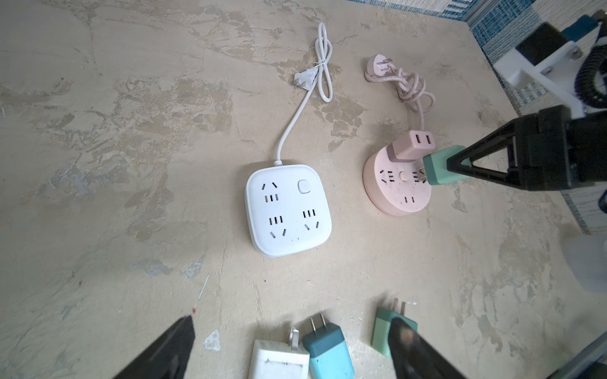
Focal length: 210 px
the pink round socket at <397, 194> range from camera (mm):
302
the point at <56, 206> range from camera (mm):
217
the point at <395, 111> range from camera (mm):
400
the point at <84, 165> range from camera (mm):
235
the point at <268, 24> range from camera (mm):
382
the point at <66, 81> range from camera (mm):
258
